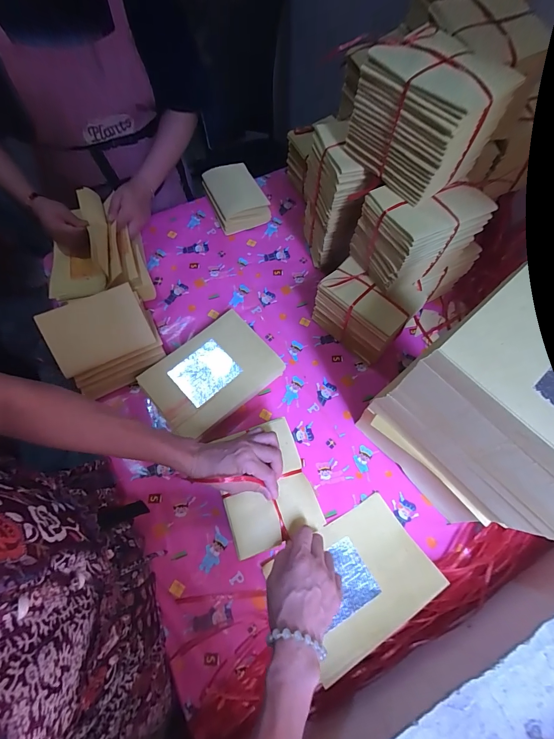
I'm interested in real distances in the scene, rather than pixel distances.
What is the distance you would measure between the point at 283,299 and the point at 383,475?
41.2 cm

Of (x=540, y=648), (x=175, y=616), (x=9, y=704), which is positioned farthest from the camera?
(x=175, y=616)

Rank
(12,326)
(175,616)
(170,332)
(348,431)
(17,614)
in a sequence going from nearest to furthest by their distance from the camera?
1. (17,614)
2. (175,616)
3. (348,431)
4. (170,332)
5. (12,326)

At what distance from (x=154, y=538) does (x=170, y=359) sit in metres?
0.308

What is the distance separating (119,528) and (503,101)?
28.35 inches

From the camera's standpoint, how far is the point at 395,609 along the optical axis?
0.490 meters

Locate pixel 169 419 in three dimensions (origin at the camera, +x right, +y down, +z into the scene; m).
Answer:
(-0.187, 0.086, 0.573)

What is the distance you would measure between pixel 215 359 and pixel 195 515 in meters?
0.277

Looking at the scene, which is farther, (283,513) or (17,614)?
(283,513)

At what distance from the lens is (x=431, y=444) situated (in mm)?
426

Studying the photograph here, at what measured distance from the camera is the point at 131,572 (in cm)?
39.3

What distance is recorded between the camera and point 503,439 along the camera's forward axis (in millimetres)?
312

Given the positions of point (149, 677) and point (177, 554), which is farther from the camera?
point (177, 554)

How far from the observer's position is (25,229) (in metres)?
1.506

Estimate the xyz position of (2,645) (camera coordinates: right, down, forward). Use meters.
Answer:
(-0.160, 0.161, 0.192)

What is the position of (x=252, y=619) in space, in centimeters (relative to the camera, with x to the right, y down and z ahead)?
(-3.8, 38.0, 50.0)

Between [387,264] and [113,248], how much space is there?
52.6cm

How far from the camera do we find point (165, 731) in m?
0.480

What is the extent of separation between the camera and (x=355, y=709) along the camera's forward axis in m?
0.435

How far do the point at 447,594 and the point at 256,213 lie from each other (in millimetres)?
811

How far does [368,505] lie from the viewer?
1.859 feet

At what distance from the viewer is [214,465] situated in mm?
427

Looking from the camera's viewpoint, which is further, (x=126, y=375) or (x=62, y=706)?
(x=126, y=375)
